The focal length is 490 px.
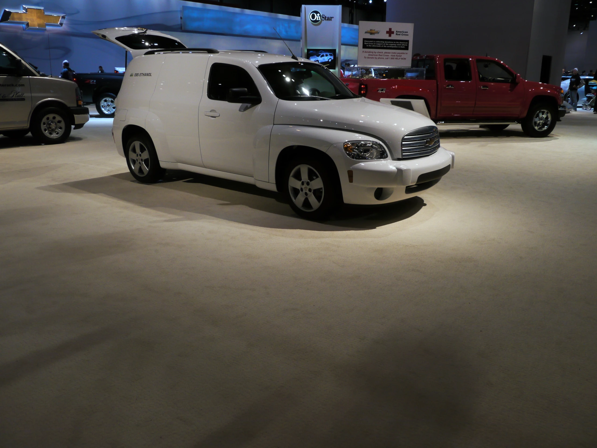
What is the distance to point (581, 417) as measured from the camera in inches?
89.9

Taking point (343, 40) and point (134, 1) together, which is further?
point (343, 40)

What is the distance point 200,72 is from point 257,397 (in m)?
4.61

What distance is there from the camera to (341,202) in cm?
515

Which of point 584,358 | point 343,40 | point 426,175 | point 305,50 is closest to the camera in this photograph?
point 584,358

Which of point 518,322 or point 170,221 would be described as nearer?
point 518,322

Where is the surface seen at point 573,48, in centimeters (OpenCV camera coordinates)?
(2281, -1459, 4072)

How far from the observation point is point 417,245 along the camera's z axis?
15.0ft

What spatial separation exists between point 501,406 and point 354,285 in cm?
150

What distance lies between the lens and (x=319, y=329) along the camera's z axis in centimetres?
307

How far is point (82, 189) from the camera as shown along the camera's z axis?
6.61 metres

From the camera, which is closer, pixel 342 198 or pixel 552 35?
pixel 342 198

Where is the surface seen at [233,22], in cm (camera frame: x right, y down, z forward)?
(-338, -1049, 2559)

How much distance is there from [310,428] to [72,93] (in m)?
10.4

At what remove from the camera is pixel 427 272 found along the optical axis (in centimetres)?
397

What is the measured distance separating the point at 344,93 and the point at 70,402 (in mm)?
4759

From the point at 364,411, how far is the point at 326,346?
0.59m

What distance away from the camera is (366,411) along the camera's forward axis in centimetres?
234

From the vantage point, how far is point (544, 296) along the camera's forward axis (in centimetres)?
352

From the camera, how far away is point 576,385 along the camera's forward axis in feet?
8.25

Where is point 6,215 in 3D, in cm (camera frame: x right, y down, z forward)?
(-325, -9, 547)

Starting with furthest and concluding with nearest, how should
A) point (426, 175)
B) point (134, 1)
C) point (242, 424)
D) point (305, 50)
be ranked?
point (134, 1)
point (305, 50)
point (426, 175)
point (242, 424)

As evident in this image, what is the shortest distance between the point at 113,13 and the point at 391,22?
12350mm
